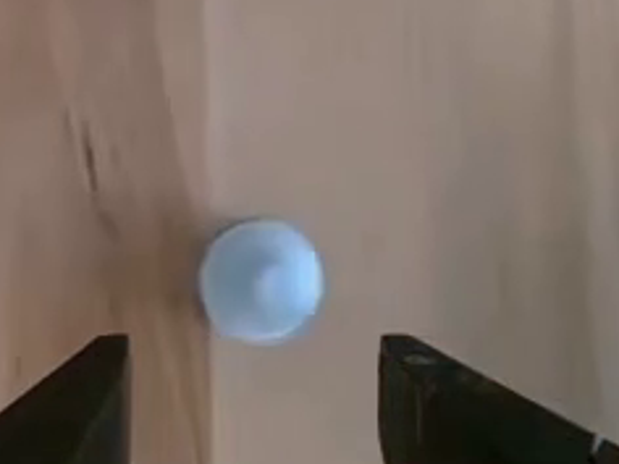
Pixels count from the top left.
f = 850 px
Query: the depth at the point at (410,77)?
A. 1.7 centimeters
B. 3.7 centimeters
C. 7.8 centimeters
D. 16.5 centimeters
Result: D. 16.5 centimeters
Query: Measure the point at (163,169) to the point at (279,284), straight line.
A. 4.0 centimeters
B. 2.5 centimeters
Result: A. 4.0 centimeters
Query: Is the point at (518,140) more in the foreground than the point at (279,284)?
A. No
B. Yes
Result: A. No
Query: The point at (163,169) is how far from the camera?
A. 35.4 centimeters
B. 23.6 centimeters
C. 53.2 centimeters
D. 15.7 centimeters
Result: D. 15.7 centimeters
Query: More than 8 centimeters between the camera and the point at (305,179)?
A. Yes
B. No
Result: A. Yes
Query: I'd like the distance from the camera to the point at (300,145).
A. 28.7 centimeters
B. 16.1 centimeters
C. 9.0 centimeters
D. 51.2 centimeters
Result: B. 16.1 centimeters
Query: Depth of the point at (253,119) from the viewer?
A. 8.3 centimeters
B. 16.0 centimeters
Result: B. 16.0 centimeters
